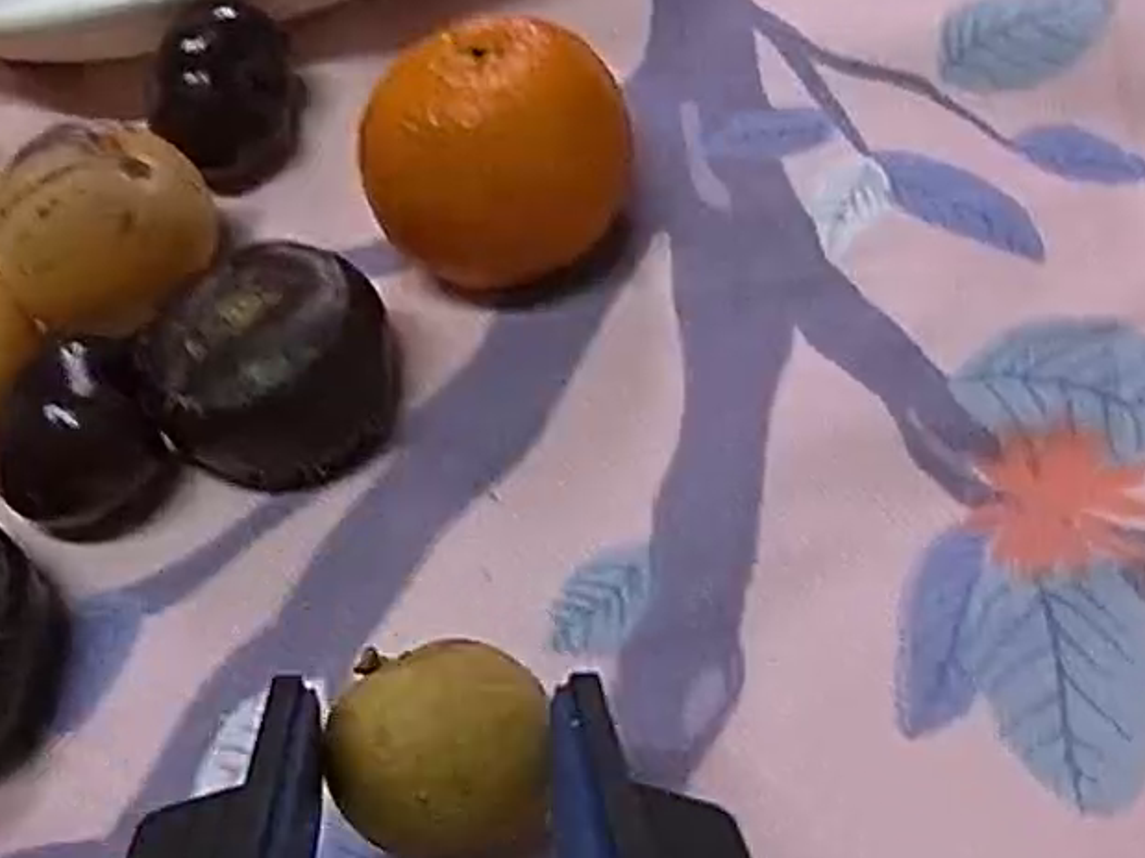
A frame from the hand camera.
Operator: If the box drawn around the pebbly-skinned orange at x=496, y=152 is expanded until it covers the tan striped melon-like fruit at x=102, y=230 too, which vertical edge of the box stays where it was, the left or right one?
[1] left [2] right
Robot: 2
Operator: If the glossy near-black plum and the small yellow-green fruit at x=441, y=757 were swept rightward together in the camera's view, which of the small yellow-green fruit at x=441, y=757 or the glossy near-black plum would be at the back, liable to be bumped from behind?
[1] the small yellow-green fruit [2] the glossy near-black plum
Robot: 2
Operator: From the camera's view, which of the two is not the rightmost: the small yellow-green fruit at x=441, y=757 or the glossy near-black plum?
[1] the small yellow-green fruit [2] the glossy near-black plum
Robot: 2
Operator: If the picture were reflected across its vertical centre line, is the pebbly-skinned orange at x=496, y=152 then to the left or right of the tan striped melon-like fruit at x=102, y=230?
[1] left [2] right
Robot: 1
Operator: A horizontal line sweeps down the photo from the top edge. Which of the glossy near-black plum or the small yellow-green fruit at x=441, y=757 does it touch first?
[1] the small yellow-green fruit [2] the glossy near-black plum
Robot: 2
